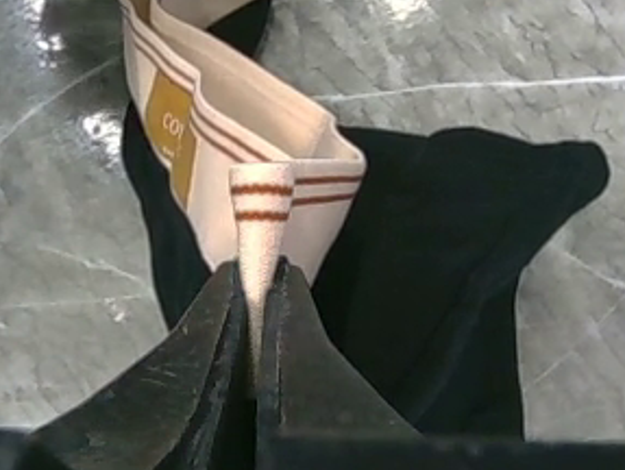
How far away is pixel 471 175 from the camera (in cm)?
33.8

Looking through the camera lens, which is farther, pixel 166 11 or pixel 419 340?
pixel 419 340

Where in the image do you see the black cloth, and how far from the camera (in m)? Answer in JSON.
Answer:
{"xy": [449, 268], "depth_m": 0.339}

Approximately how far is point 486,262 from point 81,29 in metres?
0.189

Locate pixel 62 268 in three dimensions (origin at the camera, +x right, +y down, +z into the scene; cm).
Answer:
(-10.4, 1.4, 35.6)

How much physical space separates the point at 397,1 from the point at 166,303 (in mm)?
154

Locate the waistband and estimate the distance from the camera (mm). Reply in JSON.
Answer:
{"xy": [271, 214], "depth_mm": 144}

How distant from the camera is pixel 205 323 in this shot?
0.111 m

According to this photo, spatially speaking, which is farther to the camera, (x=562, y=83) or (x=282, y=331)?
(x=562, y=83)

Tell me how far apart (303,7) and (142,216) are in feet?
0.354

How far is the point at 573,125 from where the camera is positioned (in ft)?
1.109

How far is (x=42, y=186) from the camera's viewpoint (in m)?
0.353

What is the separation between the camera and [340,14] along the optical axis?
0.340 meters

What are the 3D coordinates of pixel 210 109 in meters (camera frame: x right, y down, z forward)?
(-0.029, -0.035, 0.239)

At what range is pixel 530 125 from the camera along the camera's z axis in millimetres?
339

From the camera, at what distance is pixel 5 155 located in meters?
0.353

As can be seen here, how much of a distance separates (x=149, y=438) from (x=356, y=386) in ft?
0.082

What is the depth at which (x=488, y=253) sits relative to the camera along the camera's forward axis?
338 millimetres

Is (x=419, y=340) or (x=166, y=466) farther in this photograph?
(x=419, y=340)
